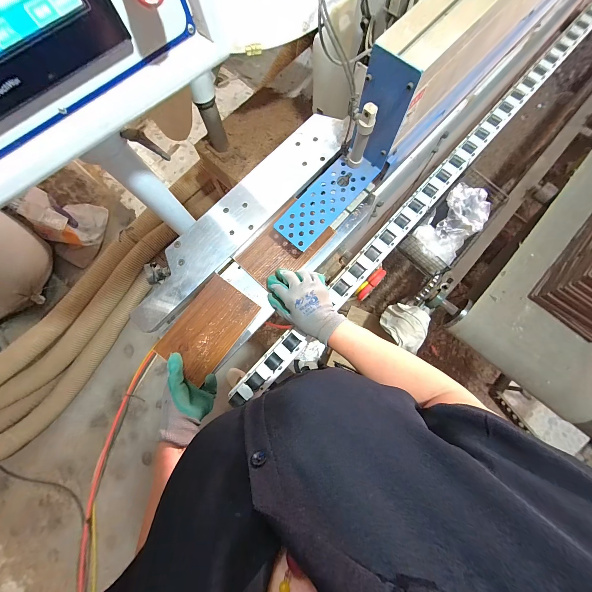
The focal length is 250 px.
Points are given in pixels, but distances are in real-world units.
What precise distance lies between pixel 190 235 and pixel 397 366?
45.4cm

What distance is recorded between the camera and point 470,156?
0.55 metres

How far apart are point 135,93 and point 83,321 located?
1484mm

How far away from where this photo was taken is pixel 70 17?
0.24 metres

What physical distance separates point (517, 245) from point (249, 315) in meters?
0.79

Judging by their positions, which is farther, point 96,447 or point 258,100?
point 96,447

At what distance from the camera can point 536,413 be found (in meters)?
1.27

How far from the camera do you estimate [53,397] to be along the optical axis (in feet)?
4.49

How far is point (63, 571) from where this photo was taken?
123.8 cm

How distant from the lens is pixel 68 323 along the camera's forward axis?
1324mm

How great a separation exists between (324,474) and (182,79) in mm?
473

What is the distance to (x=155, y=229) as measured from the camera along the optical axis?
148.5 cm

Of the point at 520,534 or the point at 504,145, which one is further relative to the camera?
the point at 504,145

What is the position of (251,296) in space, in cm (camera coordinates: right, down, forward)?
(-8.9, 0.1, 49.8)

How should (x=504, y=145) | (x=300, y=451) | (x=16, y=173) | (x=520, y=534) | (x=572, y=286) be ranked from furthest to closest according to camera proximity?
(x=504, y=145) > (x=572, y=286) > (x=16, y=173) > (x=300, y=451) > (x=520, y=534)

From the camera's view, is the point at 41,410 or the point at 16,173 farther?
the point at 41,410

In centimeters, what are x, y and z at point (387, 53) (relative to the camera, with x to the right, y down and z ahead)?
(11.9, -31.5, 32.5)

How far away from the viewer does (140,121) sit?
1838 mm

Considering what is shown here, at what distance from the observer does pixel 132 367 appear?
1.47 m

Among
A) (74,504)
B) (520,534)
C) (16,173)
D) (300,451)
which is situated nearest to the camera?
(520,534)

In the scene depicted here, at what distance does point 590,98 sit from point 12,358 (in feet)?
8.42

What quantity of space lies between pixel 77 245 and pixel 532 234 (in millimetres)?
2173

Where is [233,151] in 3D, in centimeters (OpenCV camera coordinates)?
(-23.5, -54.5, 94.3)
